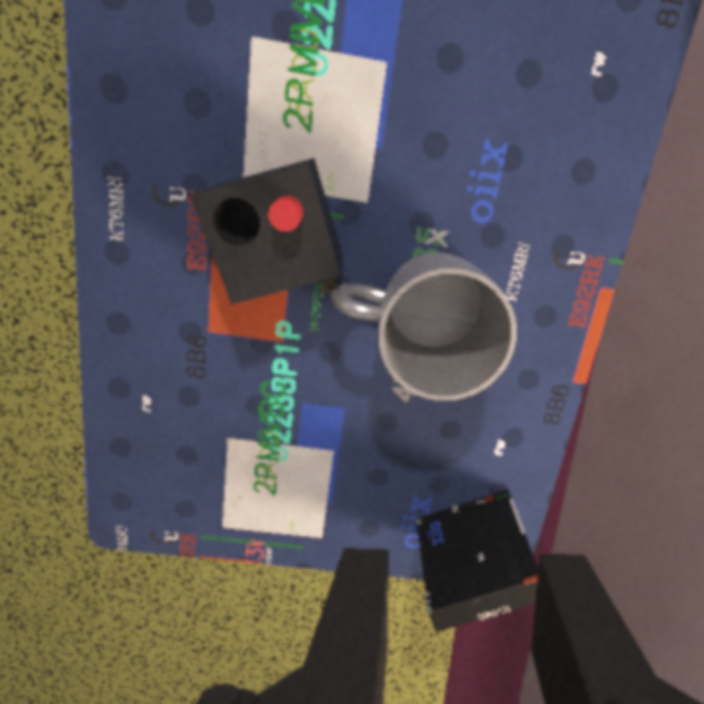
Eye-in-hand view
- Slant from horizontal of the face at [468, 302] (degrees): 0°
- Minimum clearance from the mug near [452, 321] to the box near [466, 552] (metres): 0.130 m
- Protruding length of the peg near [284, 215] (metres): 0.018 m
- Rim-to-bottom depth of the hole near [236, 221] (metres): 0.050 m
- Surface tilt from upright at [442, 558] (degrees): 0°
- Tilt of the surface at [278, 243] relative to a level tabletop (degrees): 0°
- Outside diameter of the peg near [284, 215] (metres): 0.017 m
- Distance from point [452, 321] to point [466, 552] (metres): 0.172 m
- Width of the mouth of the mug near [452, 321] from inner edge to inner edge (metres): 0.078 m
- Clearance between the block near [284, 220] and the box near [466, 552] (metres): 0.224 m
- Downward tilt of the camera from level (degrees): 70°
